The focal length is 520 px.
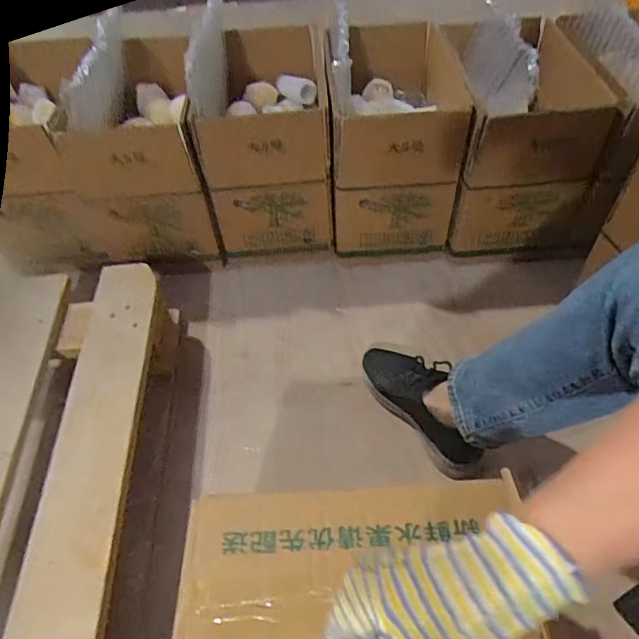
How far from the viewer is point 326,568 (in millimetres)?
453

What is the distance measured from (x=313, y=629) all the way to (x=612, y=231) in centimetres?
60.9

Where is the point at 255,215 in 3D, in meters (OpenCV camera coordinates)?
(-0.112, -0.183, 0.905)

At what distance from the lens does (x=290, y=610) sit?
17.05 inches

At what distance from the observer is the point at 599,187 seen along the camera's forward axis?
2.876 feet

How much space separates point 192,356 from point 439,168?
501mm

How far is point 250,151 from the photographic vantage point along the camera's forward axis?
0.795 metres

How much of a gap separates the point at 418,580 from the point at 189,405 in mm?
582

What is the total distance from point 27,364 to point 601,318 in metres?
0.723

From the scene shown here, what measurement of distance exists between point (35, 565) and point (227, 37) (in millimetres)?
827

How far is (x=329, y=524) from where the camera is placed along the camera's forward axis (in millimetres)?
482

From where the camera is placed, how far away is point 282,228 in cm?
93.9

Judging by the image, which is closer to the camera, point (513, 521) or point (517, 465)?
point (513, 521)

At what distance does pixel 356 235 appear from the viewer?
95.3 cm

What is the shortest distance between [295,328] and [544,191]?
481 mm

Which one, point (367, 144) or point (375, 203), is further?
point (375, 203)

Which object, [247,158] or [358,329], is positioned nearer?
[247,158]

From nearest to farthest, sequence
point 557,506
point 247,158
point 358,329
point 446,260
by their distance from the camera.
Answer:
point 557,506 → point 247,158 → point 358,329 → point 446,260

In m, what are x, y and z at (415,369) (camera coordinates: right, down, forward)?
(0.143, 0.075, 0.770)

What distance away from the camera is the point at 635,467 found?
10.08 inches

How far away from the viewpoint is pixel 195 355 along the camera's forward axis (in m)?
0.851

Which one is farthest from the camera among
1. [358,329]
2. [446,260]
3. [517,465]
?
[446,260]

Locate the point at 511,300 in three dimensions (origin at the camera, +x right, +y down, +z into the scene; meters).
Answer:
(0.394, -0.040, 1.058)
